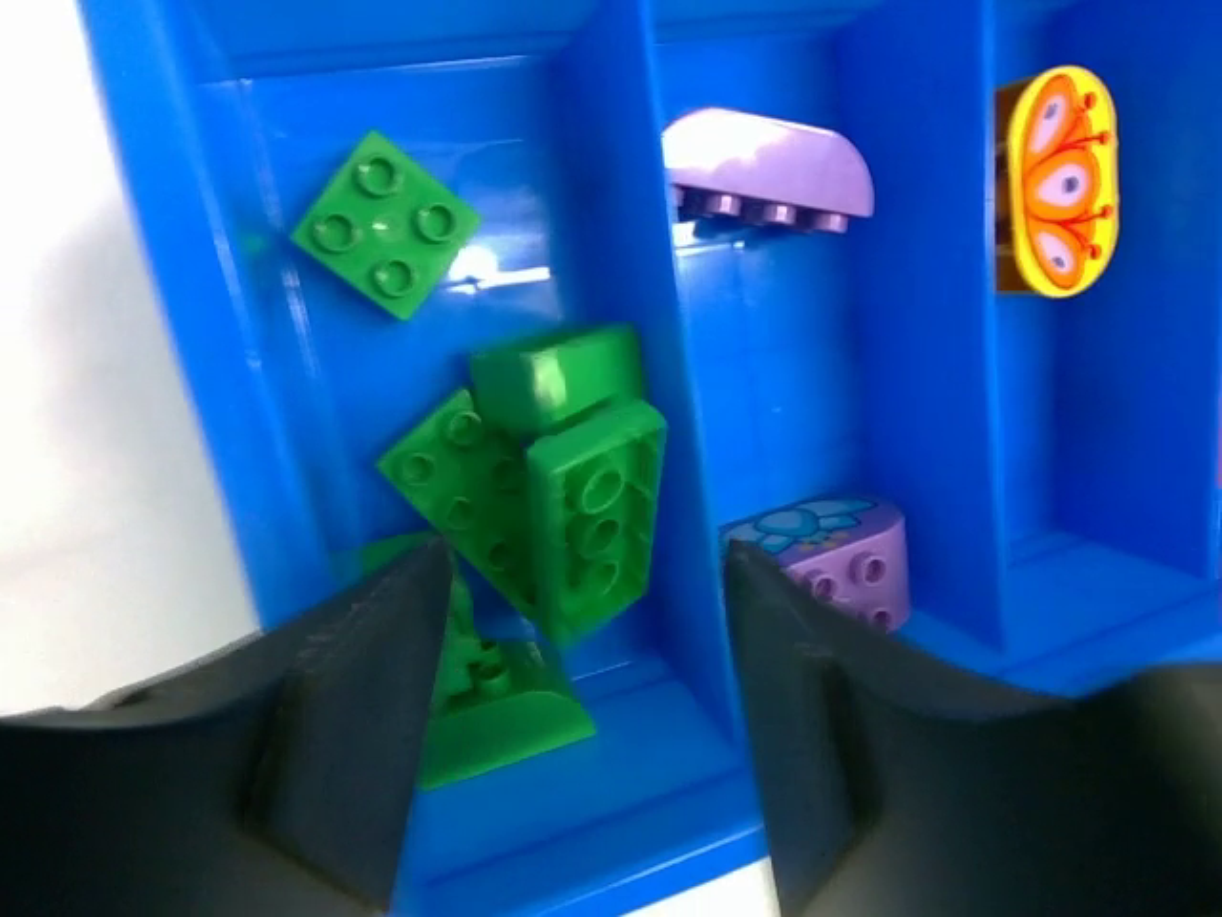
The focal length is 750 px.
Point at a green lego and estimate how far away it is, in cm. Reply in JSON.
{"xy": [388, 228], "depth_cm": 17.4}
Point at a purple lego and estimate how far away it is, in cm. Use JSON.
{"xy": [760, 170], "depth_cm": 18.6}
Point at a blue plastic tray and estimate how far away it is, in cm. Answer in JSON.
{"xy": [1037, 430], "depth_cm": 27.2}
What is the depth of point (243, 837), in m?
0.07
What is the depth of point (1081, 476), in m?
0.27
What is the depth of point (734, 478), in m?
0.24
